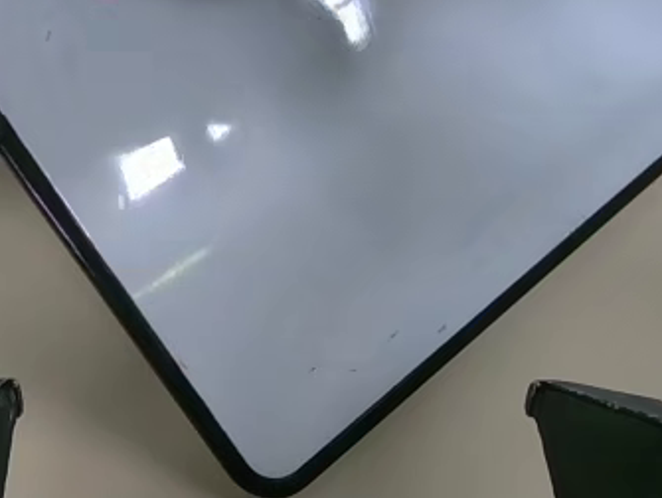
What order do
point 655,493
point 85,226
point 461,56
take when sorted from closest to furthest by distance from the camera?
point 655,493
point 85,226
point 461,56

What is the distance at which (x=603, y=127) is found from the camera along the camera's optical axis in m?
0.243

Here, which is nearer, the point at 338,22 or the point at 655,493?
the point at 655,493

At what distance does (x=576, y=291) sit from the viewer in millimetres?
236

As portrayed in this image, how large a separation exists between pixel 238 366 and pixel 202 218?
0.116ft

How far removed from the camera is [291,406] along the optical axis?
18.0cm

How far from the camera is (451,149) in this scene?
0.216 m

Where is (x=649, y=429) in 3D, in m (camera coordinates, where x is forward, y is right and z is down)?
(0.082, 0.032, 0.018)

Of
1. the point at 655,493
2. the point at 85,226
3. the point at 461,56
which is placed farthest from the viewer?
the point at 461,56

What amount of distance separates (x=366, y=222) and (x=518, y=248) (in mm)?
45

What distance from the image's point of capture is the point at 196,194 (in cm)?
18.2

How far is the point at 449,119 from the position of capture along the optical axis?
0.218 meters

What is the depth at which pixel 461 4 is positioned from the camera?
8.89 inches

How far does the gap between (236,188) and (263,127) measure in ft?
0.057

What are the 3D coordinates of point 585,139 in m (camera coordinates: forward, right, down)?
(0.238, 0.071, -0.030)

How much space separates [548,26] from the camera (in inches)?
9.44

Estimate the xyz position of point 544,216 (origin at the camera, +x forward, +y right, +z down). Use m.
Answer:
(0.225, 0.057, -0.008)

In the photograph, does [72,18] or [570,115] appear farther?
[570,115]

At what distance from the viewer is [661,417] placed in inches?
3.21

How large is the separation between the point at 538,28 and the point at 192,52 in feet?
0.340

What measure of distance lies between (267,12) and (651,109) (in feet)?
0.407

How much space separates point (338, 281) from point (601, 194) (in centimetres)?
8.9
